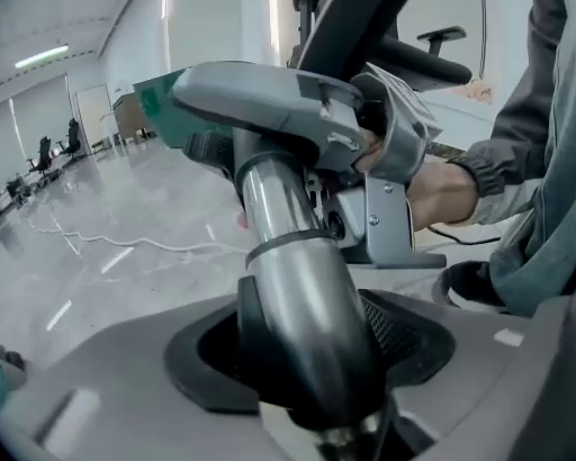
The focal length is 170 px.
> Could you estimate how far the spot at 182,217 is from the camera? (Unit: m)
0.446 metres
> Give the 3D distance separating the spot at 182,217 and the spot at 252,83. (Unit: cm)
46.8 centimetres
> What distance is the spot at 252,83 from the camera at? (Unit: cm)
7.0 centimetres
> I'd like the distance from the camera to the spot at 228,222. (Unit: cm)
41.9 centimetres
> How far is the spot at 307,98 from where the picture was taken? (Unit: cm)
7.4 centimetres
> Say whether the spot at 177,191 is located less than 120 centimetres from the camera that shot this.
yes
